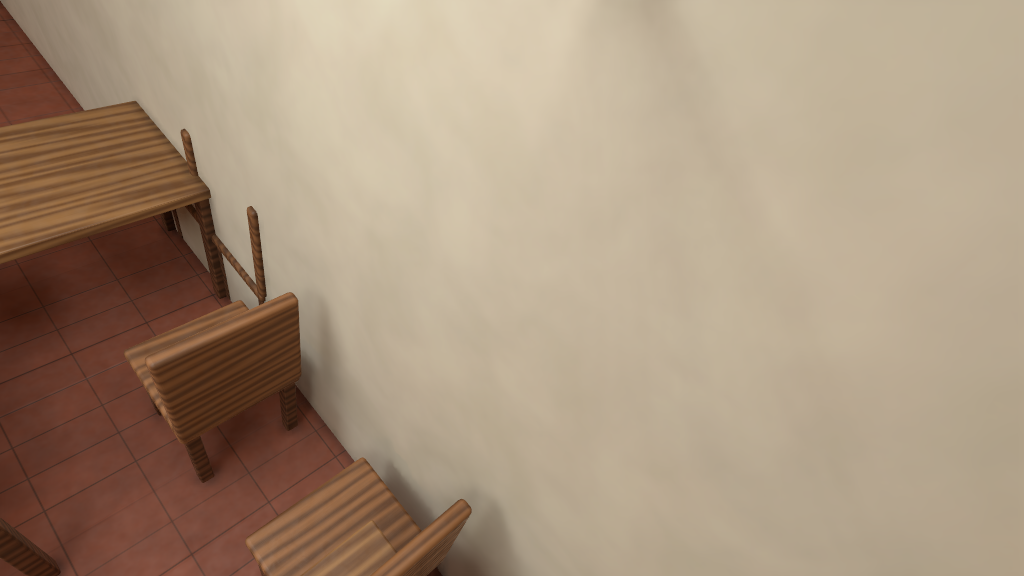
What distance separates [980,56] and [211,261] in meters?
2.698

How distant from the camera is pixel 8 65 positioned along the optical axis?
3374 millimetres

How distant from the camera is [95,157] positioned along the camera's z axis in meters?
2.165

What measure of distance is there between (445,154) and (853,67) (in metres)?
0.691

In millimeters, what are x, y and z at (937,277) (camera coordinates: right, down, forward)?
(438, -11, 574)

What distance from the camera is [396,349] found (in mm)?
1599

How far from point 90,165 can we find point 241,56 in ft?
3.599

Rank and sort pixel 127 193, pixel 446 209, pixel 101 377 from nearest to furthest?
1. pixel 446 209
2. pixel 127 193
3. pixel 101 377

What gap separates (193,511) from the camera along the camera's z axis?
2122mm

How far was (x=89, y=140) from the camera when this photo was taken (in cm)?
221.2

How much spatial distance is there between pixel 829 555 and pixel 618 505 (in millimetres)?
414

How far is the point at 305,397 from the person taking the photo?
2.522m

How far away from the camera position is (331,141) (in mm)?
1351

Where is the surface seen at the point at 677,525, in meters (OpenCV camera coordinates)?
(0.309, 0.443, 1.041)

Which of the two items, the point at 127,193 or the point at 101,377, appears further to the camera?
the point at 101,377

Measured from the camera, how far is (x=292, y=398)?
87.61 inches

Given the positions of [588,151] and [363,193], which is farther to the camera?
[363,193]

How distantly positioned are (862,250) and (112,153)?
256.9cm

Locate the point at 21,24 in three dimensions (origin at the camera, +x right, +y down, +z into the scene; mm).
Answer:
(-3124, -1678, 3555)

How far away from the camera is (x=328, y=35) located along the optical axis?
1.168 meters

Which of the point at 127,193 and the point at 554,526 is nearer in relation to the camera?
the point at 554,526

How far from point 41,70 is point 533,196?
4.006 m

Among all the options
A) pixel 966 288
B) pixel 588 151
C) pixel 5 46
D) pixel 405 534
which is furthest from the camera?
pixel 5 46
